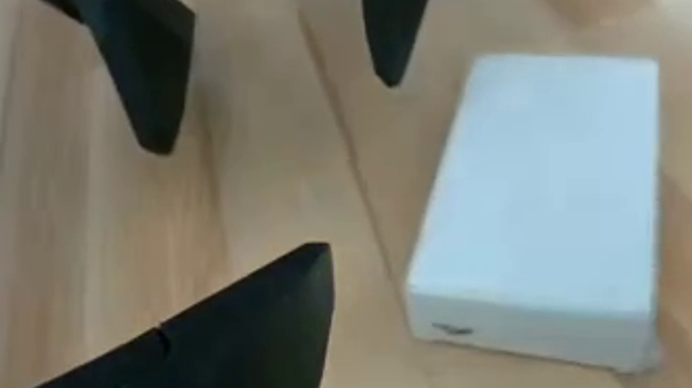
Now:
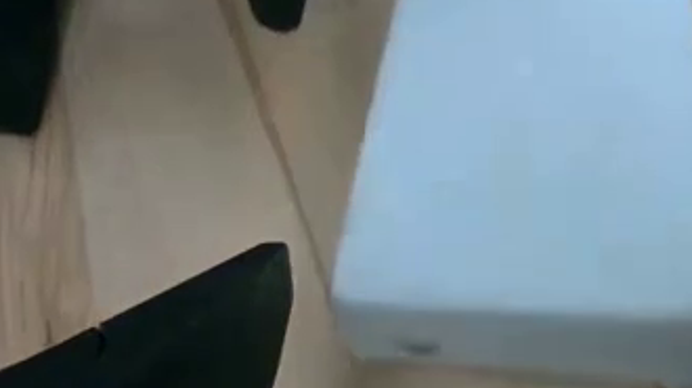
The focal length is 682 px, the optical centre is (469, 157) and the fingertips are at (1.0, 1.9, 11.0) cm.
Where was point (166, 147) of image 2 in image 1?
[286, 189]
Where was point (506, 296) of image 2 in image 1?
[520, 296]
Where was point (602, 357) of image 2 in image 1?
[578, 343]
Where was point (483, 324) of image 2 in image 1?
[503, 314]
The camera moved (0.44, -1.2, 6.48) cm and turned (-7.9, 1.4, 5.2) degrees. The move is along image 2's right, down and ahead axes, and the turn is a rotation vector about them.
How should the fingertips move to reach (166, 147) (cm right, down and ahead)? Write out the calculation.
In image 1: (286, 189)
Lens distortion: small
Without the rotation = (286, 189) rotated by (7.9, -1.4, -5.2) degrees = (267, 112)
Parallax in x = 267 − 166 = 101 px
Pixels from centre = 267 − 469 = -202 px
Depth = (focal length × move right − pixels from centre × move ahead) ÷ parallax = (682 × 0.44 − (-202) × 6.48) ÷ 101 = (300.08 − (-1308.96)) ÷ 101 = 1609.04 ÷ 101 = 15.9 cm
Right of the camera = (x − centre x) × depth ÷ focal length = (166 − 469) × 15.9 ÷ 682 = -7.1 cm
Down from the camera = (y − centre y) × depth ÷ focal length = (147 − 157) × 15.9 ÷ 682 = -0.2 cm
From the fingertips = (right, down, depth) − fingertips = (-7.1, -0.2, 15.9) − (1.0, 1.9, 11.0) = (-8.1, -2.1, 4.9) cm
Is that point where the fingertips would close? no
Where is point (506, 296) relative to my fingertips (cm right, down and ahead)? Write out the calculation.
In image 1: (520, 296)
Lens distortion: small
Without the rotation = (520, 296) rotated by (7.9, -1.4, -5.2) degrees = (510, 196)
Parallax in y = 196 − 296 = -100 px
Pixels from centre = 196 − 157 = 39 px
Depth = (focal length × move down − pixels from centre × move ahead) ÷ parallax = (682 × (-1.2) − 39 × 6.48) ÷ (-100) = (-818.4 − 252.72) ÷ (-100) = -1071.12 ÷ (-100) = 10.7 cm
Right of the camera = (x − centre x) × depth ÷ focal length = (506 − 469) × 10.7 ÷ 682 = 0.6 cm
Down from the camera = (y − centre y) × depth ÷ focal length = (296 − 157) × 10.7 ÷ 682 = 2.2 cm
From the fingertips = (right, down, depth) − fingertips = (0.6, 2.2, 10.7) − (1.0, 1.9, 11.0) = (-0.4, 0.3, -0.3) cm
Is that point where the fingertips would close? yes
